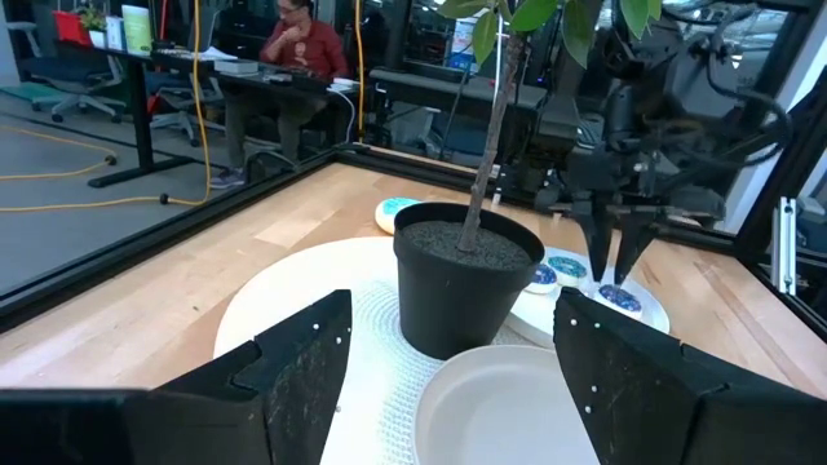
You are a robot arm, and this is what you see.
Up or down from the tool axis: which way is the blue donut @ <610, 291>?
Down.
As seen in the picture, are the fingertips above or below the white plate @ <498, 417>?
Above.
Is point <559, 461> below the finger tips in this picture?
Yes.
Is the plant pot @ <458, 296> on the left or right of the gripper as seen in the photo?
Right.
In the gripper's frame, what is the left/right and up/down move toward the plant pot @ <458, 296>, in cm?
Right by 1.9 centimetres, then down by 8.7 centimetres.
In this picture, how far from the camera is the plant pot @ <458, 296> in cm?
Roughly 30.1 centimetres.
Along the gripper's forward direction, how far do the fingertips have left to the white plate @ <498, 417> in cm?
Roughly 13.6 centimetres.
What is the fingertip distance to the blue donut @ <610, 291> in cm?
Roughly 39.9 centimetres.
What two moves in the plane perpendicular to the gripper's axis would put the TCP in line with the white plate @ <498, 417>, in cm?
Right by 4.6 centimetres, then down by 16.4 centimetres.
